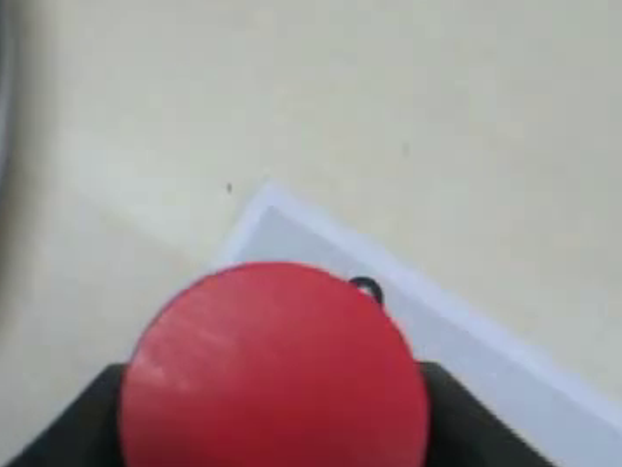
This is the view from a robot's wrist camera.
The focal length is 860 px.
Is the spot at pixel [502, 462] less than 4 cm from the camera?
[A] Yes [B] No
B
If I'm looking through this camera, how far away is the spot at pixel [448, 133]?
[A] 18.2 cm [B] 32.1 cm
A
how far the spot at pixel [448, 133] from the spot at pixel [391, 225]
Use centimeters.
2.3 cm
